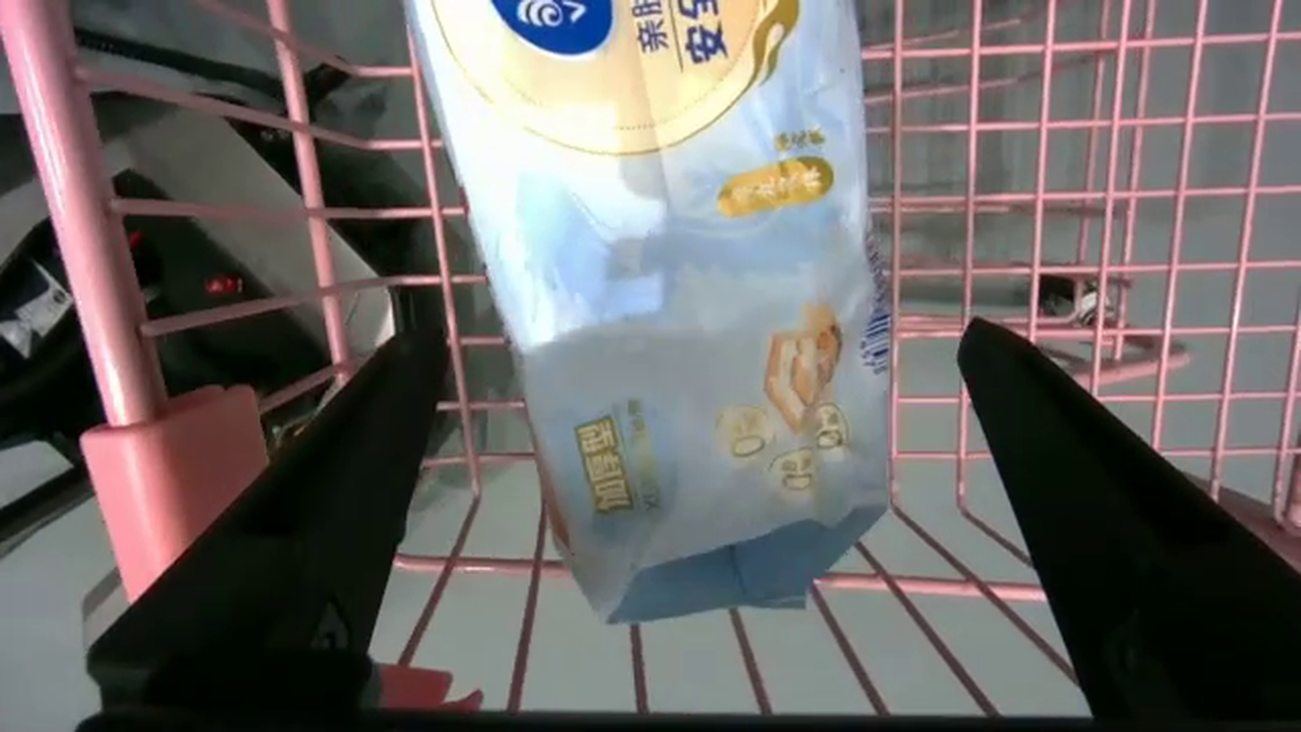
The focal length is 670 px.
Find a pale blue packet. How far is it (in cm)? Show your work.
Pixel: (671, 407)
Endpoints: (500, 314), (880, 274)
Size in pixels = sqrt((880 - 500)^2 + (314 - 274)^2) = 382 px
True size ≈ 7.3 cm
Distance from the camera = focal length * true size / size in pixels = 670 * 7.3 / 382 = 12.8 cm
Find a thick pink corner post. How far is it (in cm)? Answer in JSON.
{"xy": [125, 348], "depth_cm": 12.3}
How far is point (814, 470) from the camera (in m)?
0.128
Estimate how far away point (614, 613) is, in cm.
13.6
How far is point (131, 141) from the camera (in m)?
0.605
